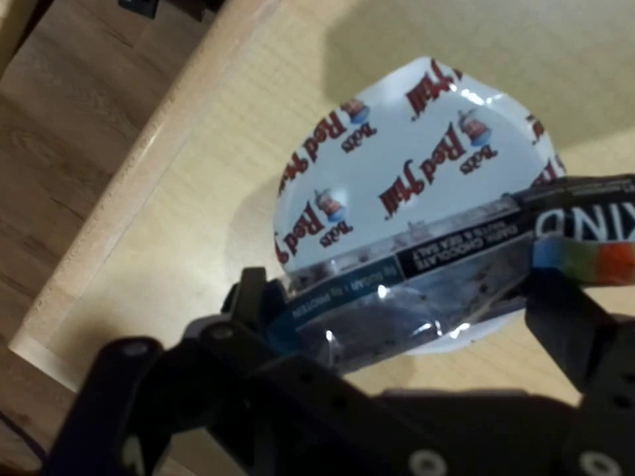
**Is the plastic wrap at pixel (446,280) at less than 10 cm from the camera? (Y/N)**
N

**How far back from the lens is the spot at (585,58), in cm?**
22.0 cm

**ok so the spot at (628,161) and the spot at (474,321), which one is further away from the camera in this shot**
the spot at (628,161)

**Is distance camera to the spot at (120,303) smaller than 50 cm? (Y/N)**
Y

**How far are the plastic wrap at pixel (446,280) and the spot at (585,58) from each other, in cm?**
14.5 cm

